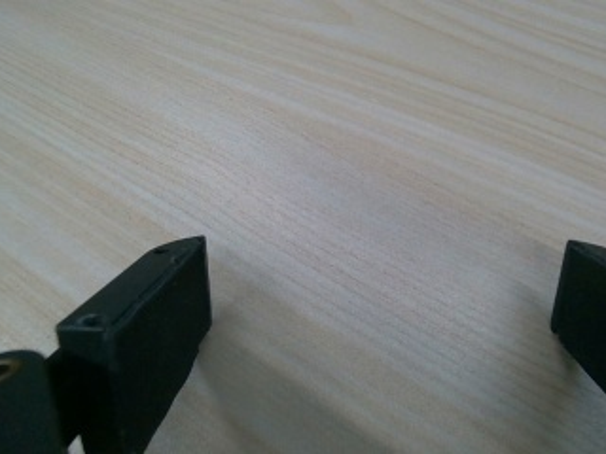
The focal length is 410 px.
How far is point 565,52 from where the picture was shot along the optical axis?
140 millimetres

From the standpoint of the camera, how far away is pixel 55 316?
0.112 meters

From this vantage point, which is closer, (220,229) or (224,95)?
(220,229)

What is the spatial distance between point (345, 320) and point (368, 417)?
23 millimetres

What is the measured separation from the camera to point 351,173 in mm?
124

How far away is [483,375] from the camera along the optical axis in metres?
0.094

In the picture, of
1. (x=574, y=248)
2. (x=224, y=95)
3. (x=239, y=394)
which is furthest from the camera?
(x=224, y=95)

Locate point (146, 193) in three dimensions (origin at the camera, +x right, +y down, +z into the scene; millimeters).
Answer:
(-46, -10, 127)

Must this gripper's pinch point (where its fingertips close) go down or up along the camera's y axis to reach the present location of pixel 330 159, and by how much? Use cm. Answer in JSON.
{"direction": "up", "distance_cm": 2.7}

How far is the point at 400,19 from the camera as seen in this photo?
0.506 ft

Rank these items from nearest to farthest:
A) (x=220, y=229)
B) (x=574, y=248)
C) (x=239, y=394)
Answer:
1. (x=574, y=248)
2. (x=239, y=394)
3. (x=220, y=229)

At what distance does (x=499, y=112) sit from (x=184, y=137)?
102mm

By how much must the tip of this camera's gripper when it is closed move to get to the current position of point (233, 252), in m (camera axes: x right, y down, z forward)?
(-0.038, 0.001, 0.004)

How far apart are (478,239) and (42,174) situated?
132mm

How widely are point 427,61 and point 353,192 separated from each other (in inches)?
2.41

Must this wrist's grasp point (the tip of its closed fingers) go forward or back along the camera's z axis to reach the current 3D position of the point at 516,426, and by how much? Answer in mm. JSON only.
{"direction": "back", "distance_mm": 22}

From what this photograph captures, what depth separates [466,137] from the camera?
0.414 feet

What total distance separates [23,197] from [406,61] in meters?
0.131

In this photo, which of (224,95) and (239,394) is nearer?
(239,394)

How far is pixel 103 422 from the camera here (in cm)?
5.8

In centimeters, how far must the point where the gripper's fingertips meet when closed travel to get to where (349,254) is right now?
0.6

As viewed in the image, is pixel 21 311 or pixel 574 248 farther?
pixel 21 311

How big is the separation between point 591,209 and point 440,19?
9.1 centimetres

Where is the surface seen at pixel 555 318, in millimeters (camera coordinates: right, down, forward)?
(62, 23, 95)

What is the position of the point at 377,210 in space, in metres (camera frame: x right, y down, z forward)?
(0.022, -0.005, 0.117)

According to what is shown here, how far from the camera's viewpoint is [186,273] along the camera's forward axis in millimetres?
76

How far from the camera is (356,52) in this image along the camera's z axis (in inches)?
5.81
